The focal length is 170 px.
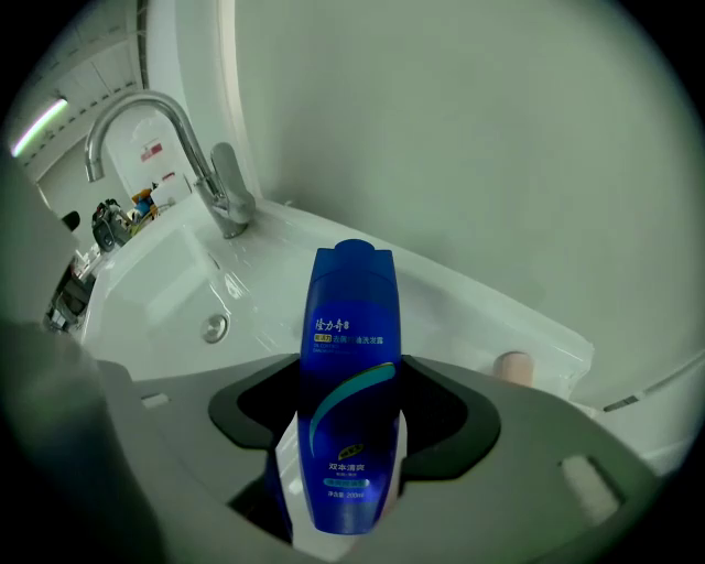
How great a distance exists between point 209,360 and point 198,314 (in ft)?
0.265

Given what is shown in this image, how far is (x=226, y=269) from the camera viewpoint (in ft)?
0.711

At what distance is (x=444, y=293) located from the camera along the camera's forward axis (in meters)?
0.131

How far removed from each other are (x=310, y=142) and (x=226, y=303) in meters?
0.315

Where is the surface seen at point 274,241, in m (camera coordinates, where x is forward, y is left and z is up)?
(0.220, 0.110, 0.051)

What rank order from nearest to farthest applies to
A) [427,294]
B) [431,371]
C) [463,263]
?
[431,371]
[427,294]
[463,263]

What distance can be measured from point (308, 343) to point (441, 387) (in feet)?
0.198

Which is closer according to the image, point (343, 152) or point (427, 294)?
point (427, 294)

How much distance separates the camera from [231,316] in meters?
0.176

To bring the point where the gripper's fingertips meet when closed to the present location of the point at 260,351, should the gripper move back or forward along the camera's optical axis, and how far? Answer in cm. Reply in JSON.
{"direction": "forward", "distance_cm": 4.2}

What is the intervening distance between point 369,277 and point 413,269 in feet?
0.231

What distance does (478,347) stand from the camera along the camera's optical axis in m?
0.125

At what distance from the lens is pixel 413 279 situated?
0.462ft

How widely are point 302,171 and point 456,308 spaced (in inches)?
14.85

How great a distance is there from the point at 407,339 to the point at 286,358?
0.116 meters

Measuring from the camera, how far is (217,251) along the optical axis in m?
0.242

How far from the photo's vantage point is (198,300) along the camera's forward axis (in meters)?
0.206

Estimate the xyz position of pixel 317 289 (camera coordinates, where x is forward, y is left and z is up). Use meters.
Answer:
(0.087, 0.019, -0.006)

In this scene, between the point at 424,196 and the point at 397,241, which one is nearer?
the point at 424,196

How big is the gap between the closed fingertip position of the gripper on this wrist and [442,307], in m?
0.096

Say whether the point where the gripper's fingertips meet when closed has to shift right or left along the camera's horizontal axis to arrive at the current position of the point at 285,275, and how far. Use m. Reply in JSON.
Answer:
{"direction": "left", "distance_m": 0.072}

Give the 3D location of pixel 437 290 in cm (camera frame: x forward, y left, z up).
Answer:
(13.3, -7.3, -1.0)

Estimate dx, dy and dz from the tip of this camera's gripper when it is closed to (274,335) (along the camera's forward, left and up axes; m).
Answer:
(0.049, 0.073, -0.005)

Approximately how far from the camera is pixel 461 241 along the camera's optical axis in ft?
0.725

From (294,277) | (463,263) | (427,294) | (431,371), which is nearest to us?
(431,371)

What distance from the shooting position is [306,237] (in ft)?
0.632

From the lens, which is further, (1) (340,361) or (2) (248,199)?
(2) (248,199)
